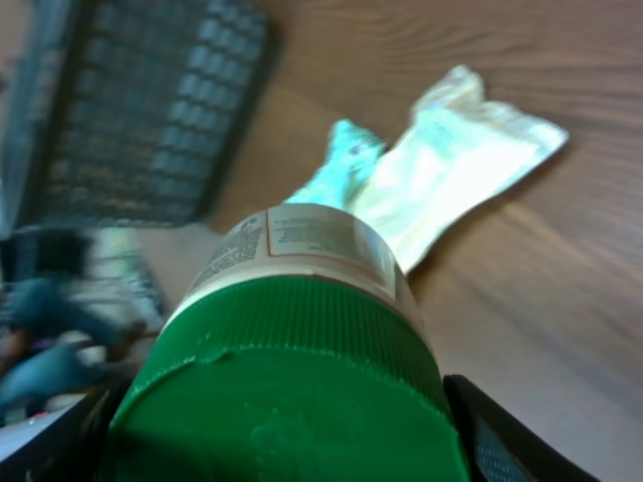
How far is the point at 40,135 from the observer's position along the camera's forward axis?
1.513 ft

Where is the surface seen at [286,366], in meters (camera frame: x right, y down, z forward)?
(-0.006, 0.019, 0.067)

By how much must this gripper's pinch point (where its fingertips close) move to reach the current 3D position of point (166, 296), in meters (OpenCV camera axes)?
(-0.272, 0.065, 0.669)

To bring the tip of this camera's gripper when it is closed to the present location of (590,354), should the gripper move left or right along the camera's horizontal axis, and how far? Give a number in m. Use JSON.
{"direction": "right", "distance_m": 0.188}

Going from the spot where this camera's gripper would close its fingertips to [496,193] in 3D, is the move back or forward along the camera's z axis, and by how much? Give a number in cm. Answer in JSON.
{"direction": "forward", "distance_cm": 23.7}

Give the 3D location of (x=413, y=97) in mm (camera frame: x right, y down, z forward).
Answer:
(91, -144, 439)

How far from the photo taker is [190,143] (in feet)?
1.960

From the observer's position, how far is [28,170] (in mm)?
473

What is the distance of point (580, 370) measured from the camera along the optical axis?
0.308 m

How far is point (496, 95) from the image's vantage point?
378 mm

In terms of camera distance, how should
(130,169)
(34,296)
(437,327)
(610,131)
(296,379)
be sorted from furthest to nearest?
(34,296), (130,169), (437,327), (610,131), (296,379)

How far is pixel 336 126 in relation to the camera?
49.5 cm

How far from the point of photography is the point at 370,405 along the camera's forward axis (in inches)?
2.73

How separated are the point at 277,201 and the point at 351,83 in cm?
17.3

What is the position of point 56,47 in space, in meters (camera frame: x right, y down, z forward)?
(-0.270, -0.197, 0.425)

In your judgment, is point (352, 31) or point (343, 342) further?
point (352, 31)

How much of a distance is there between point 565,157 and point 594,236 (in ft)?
0.208

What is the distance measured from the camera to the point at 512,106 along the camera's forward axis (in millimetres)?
366

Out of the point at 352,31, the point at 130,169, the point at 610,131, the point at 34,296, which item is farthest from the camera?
the point at 34,296

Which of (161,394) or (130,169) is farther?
(130,169)

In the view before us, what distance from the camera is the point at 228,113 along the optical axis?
1.999 ft

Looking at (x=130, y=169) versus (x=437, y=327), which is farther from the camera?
(x=130, y=169)

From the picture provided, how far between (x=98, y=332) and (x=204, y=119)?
1905mm

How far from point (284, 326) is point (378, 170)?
39.1cm

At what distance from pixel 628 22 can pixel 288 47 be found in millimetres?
404

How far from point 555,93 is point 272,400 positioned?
0.362m

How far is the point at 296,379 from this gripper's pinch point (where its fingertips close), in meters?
0.030
